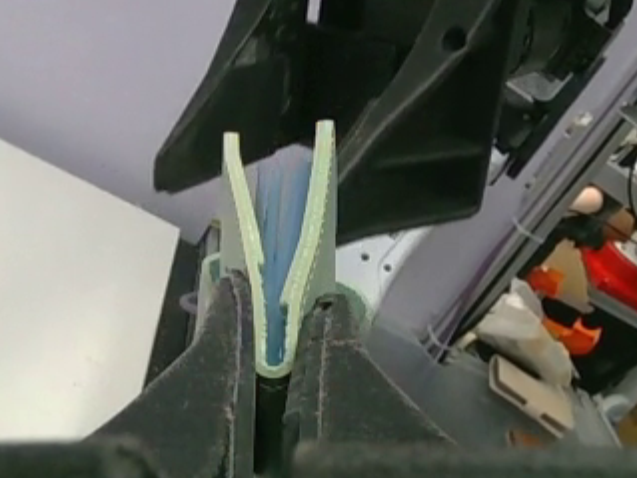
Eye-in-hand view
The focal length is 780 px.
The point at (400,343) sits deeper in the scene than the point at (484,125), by 25.1 in.
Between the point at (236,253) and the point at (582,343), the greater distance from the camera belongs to the point at (582,343).
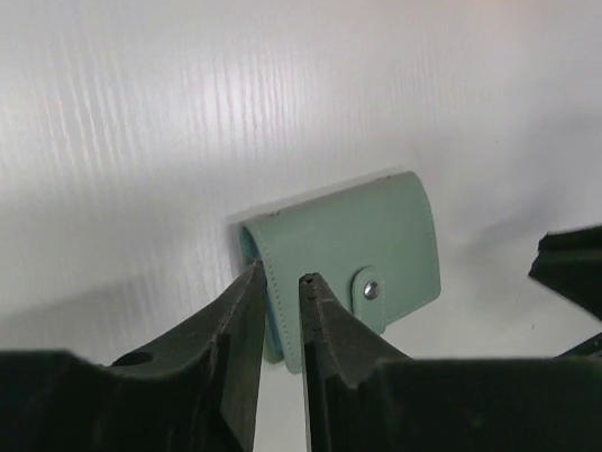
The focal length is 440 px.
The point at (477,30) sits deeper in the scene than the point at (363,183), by 1.6 in.
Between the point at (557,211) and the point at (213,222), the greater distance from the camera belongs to the point at (557,211).
